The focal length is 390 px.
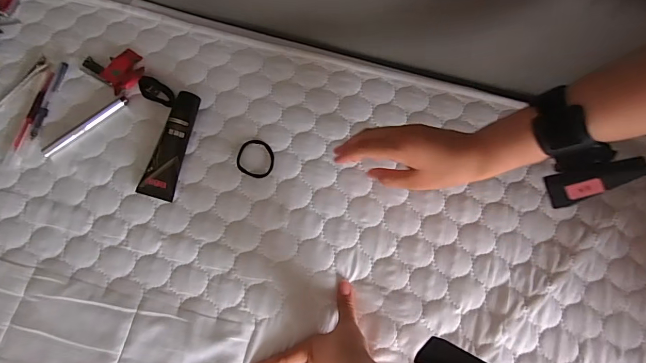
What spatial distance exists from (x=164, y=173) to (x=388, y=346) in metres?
0.32

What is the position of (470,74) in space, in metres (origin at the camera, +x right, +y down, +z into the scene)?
(0.187, -0.135, 0.495)

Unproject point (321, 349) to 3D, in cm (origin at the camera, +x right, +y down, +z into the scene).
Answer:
(-0.2, 17.5, 40.7)

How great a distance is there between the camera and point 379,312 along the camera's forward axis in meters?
0.43

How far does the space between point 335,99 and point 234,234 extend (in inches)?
8.18

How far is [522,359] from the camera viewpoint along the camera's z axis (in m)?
0.42

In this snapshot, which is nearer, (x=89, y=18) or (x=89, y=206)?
(x=89, y=206)

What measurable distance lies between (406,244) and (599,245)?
218 millimetres

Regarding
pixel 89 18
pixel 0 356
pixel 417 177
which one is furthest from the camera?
pixel 89 18

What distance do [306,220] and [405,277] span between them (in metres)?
0.13

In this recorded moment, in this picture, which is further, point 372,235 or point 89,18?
point 89,18

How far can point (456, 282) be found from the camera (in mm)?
437

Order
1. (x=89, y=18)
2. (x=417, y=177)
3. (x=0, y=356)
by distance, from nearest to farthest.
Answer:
(x=417, y=177)
(x=0, y=356)
(x=89, y=18)

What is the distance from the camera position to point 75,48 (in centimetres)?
52.2

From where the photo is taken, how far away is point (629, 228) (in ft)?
1.48

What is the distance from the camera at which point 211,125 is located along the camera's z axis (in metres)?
0.49

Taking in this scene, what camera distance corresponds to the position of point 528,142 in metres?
0.33

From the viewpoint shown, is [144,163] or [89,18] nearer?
[144,163]

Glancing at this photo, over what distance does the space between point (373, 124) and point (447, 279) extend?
0.20m

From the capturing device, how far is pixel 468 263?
1.452 feet

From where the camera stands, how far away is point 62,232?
0.46 m

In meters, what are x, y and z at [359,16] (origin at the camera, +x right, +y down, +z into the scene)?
(0.043, -0.191, 0.453)

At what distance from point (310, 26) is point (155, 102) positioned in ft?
0.72
